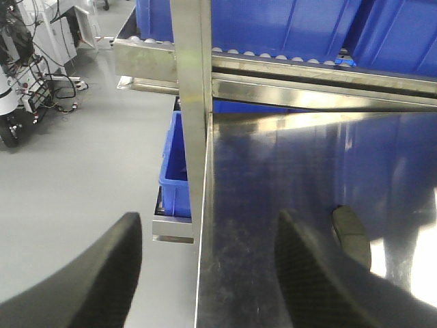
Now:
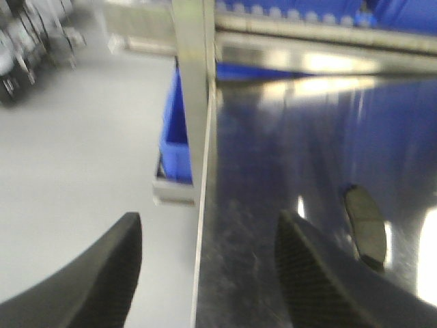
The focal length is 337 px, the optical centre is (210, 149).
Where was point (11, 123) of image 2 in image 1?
[12, 163]
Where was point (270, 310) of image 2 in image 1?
[266, 317]
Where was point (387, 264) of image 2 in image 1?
[373, 274]
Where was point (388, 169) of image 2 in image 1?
[371, 191]
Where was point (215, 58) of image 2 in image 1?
[212, 95]
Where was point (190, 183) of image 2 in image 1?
[189, 219]
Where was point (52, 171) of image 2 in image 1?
[51, 210]
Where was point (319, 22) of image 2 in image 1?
[304, 65]
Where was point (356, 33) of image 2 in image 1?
[338, 74]
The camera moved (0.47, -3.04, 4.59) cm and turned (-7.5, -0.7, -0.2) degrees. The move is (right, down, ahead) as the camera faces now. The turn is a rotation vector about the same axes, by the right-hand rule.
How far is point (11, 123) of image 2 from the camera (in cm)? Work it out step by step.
In image 1: (12, 163)
Lens distortion: small
Corrected for the turn = (12, 163) rotated by (7.5, 0.7, 0.2) degrees = (17, 118)
Disparity in x = 17 − 11 = 6 px, too small to triangulate
Depth by eye ≈ 170.4 cm
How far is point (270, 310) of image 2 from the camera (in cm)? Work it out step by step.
In image 1: (266, 317)
Lens distortion: small
Corrected for the turn = (266, 317) rotated by (7.5, 0.7, 0.2) degrees = (267, 265)
Disparity in y = 265 − 310 = -45 px
Pixels from centre = 265 − 149 = 116 px
Depth = (focal length × move down − pixels from centre × move ahead) ÷ disparity = (337 × (-3.04) − 116 × 4.59) ÷ (-45) = (-1024.48 − 532.44) ÷ (-45) = -1556.92 ÷ (-45) = 34.6 cm
